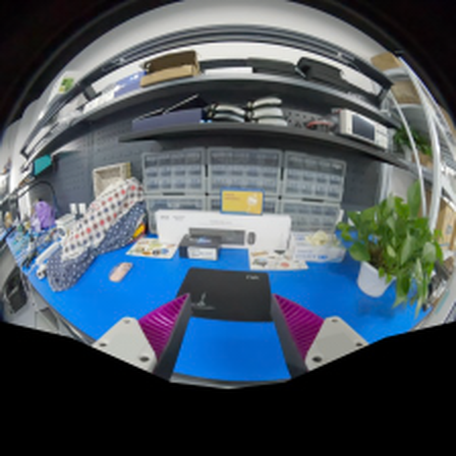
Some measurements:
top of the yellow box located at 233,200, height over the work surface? 227 millimetres
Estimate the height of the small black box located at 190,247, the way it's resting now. 55 millimetres
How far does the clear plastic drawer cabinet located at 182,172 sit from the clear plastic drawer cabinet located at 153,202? 192 millimetres
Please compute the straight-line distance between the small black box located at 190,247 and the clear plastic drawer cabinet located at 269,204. 350 millimetres
